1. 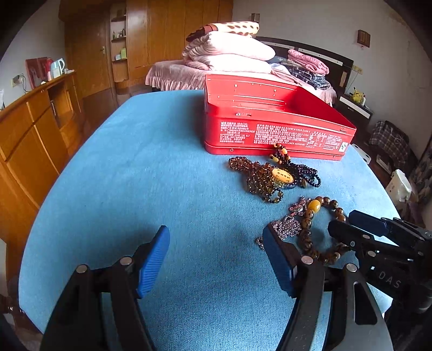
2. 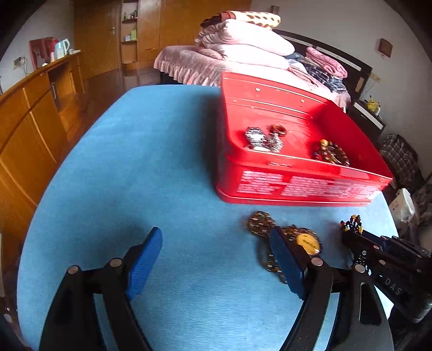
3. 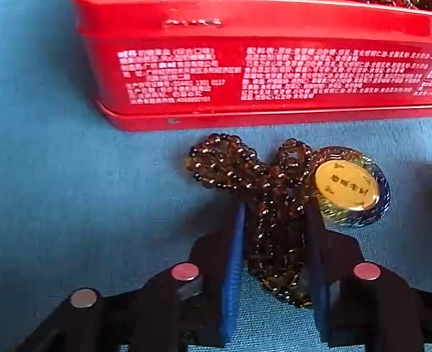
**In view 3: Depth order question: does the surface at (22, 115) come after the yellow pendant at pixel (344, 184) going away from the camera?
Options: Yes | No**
Yes

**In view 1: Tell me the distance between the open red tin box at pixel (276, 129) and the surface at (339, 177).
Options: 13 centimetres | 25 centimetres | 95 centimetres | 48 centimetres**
13 centimetres

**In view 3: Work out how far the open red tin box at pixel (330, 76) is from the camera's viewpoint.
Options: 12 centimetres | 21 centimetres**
12 centimetres

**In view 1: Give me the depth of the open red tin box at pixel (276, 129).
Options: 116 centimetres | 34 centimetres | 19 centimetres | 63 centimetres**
19 centimetres

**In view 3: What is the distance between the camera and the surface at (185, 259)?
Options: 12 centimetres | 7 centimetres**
12 centimetres

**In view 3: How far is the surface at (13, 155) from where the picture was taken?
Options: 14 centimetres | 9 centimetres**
14 centimetres

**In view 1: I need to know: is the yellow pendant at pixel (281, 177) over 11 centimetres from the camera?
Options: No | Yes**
Yes

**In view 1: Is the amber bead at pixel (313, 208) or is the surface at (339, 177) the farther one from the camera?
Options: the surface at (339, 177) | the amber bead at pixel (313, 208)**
the surface at (339, 177)

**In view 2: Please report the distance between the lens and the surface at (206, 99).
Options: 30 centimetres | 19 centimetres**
30 centimetres

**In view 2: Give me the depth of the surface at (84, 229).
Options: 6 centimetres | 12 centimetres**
12 centimetres

